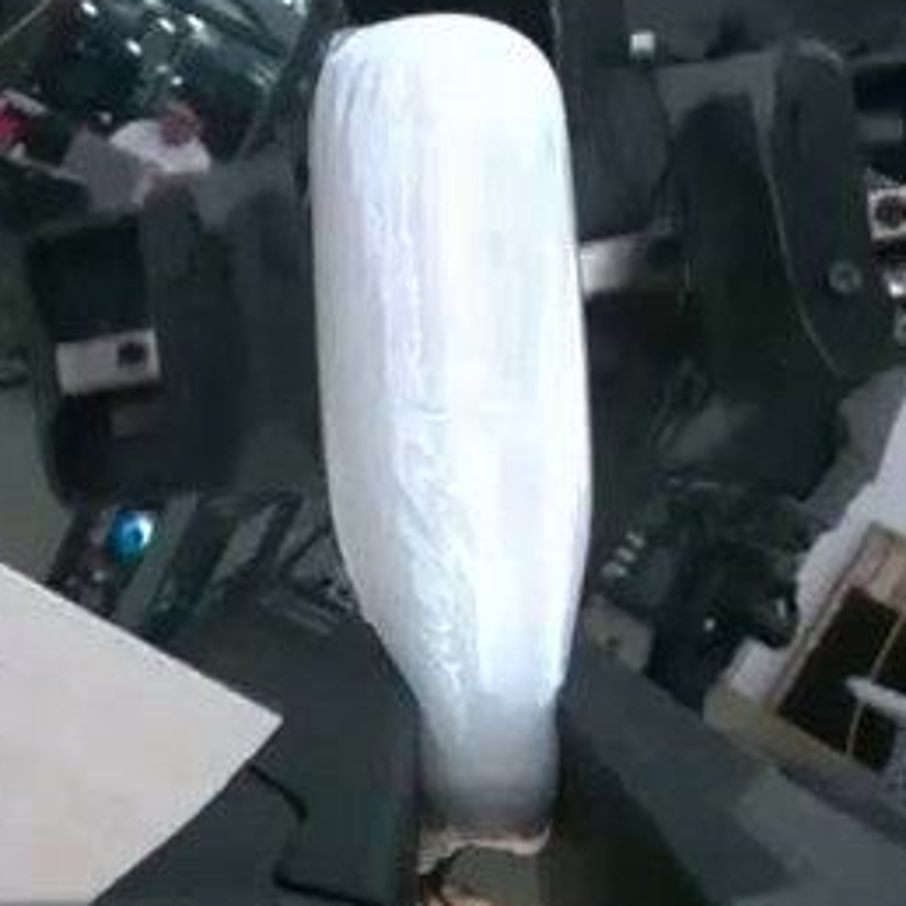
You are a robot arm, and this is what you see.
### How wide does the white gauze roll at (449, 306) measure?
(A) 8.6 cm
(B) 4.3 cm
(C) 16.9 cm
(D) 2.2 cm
D

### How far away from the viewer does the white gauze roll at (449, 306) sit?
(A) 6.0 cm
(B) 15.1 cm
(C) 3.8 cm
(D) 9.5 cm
D

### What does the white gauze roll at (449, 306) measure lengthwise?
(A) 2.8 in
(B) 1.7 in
A

